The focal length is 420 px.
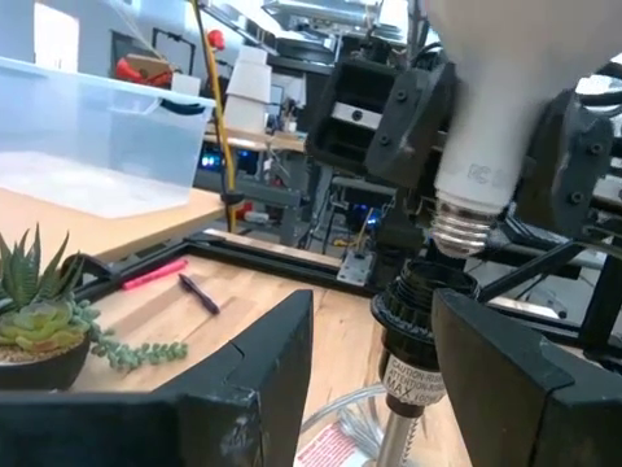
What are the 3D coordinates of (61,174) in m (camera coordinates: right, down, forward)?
(-0.486, -0.115, 0.848)

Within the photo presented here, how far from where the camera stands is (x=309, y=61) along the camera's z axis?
5.75 m

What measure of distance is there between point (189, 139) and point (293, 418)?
921 mm

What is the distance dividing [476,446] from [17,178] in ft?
3.39

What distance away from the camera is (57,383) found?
352mm

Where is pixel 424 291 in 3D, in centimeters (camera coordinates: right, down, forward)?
(4.7, 2.4, 16.9)

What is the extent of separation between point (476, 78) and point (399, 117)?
0.04 meters

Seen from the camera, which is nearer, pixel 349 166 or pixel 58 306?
pixel 349 166

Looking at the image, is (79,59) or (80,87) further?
(79,59)

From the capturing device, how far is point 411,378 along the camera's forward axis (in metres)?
0.18

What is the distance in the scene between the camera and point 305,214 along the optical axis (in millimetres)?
2675

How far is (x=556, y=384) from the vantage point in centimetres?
5.7

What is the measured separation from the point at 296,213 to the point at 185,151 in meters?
1.60

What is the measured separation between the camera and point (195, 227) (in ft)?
3.13

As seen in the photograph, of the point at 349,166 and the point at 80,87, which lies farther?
the point at 80,87

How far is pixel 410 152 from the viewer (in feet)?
0.61

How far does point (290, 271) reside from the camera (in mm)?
740
